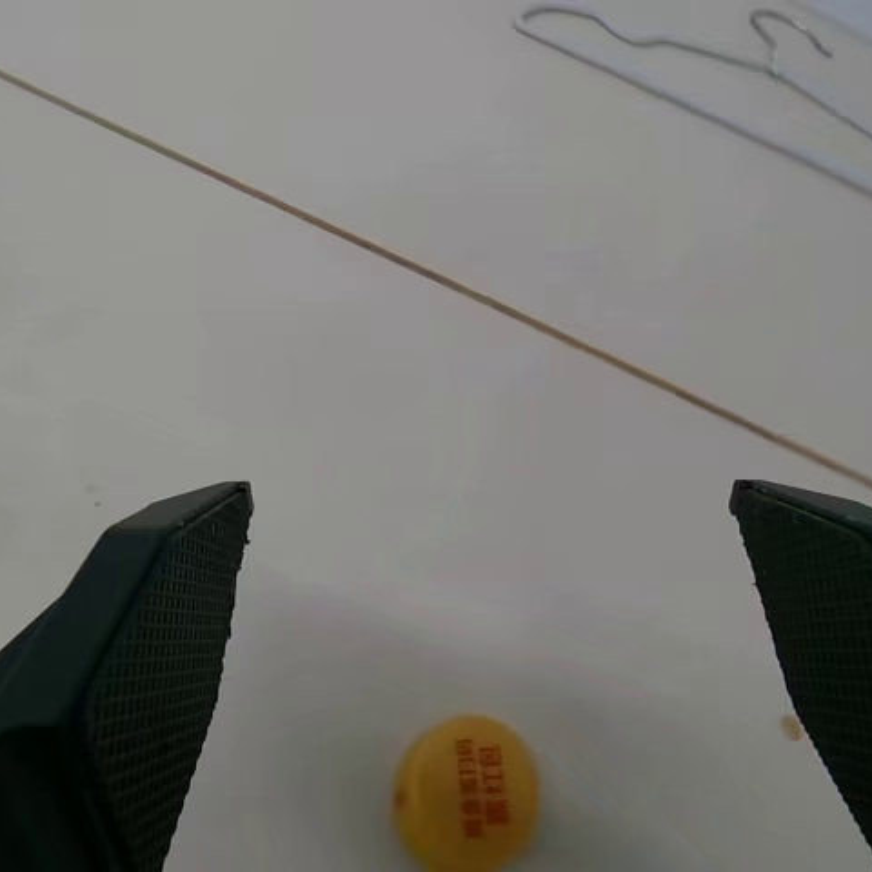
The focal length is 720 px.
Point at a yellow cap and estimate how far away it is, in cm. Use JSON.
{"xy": [467, 780], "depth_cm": 13.3}
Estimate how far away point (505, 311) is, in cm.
23.1
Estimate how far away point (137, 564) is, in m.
0.070
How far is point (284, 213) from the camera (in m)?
0.229
